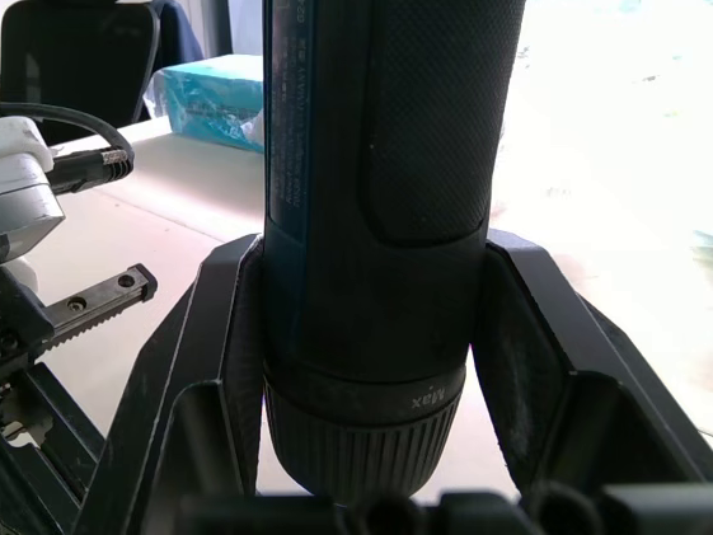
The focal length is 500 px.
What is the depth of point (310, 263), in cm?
7.2
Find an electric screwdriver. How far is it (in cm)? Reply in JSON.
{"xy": [392, 20], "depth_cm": 5.9}
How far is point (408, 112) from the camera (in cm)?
6.2
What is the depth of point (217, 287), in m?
0.074
